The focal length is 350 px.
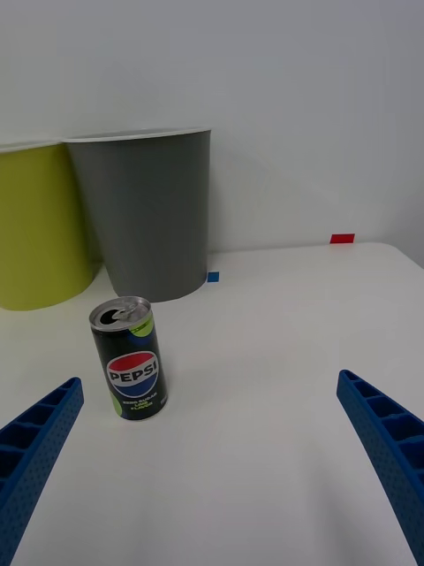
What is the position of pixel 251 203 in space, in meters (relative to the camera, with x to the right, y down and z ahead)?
(0.078, -0.148, 0.630)

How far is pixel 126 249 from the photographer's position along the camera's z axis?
476mm

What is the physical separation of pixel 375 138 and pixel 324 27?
186mm

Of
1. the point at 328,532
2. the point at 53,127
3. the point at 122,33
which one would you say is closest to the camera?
the point at 328,532

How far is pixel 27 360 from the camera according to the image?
412mm

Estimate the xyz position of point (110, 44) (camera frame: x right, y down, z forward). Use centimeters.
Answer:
(-14.6, -36.0, 51.2)

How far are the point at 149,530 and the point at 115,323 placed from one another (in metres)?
0.148

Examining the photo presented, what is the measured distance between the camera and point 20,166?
431 mm

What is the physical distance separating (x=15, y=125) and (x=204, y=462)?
594 millimetres

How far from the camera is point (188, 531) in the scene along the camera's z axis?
22.9 cm

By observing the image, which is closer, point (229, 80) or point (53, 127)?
point (229, 80)

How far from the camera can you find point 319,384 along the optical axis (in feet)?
1.118

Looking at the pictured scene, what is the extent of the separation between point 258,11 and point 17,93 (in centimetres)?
39.0

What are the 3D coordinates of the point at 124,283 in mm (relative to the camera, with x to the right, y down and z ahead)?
(-124, -3, 512)

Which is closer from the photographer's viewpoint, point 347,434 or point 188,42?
point 347,434

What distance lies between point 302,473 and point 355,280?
342mm

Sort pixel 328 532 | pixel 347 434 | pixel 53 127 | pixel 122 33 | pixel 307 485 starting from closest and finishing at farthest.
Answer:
pixel 328 532 < pixel 307 485 < pixel 347 434 < pixel 122 33 < pixel 53 127

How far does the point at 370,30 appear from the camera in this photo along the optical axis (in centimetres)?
50.1

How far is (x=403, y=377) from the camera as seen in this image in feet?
1.112

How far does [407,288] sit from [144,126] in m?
0.479

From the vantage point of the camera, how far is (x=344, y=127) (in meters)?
0.566

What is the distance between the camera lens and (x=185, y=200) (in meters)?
0.458
